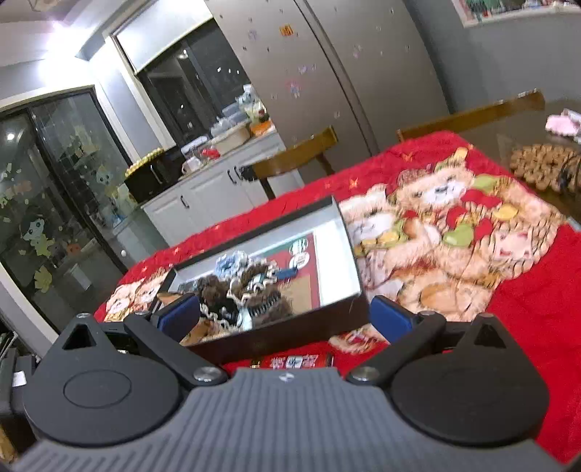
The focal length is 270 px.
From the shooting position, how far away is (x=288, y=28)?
1.035 meters

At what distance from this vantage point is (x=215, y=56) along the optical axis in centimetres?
180.8

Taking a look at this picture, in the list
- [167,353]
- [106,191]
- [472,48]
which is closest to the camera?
[167,353]

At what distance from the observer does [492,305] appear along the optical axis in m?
0.168

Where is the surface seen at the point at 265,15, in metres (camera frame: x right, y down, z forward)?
(-0.106, -1.041, 1.004)

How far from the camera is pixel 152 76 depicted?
1.903 meters

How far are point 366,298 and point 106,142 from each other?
101.08 inches

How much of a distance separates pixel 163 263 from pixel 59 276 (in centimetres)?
132.6

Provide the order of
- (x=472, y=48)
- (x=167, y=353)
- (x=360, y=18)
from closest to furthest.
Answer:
(x=167, y=353)
(x=472, y=48)
(x=360, y=18)

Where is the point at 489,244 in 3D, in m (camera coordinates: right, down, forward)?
(0.201, 0.014, 0.214)

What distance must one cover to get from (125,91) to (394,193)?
251.7 centimetres

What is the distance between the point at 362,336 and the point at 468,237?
153 millimetres

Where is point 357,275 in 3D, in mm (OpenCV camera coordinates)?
(61, 39, 228)

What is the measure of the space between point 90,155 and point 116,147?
34.1 centimetres

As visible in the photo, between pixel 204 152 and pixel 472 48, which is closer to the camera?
pixel 472 48

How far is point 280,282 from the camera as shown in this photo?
0.334m

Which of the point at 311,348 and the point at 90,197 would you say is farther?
the point at 90,197

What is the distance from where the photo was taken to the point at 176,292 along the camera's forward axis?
1.428ft

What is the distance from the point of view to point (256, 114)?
1.791 metres

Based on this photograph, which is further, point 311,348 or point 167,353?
point 311,348

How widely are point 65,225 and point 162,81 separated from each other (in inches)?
56.93

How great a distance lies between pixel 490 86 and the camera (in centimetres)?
76.0

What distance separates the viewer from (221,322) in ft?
0.972
